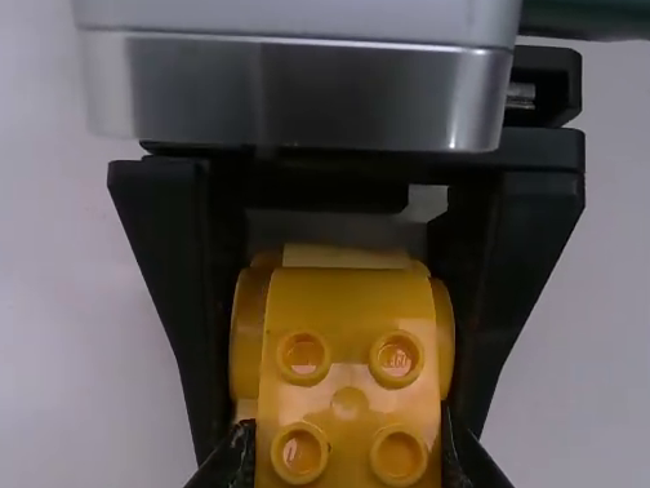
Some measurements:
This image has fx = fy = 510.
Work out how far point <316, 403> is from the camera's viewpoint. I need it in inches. 3.5 in
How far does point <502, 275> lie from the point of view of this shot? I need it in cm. 10.6 cm
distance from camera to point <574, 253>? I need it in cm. 17.3 cm
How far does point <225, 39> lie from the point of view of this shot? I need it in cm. 6.5 cm
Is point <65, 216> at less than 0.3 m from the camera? Yes
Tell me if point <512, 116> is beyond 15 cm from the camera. No
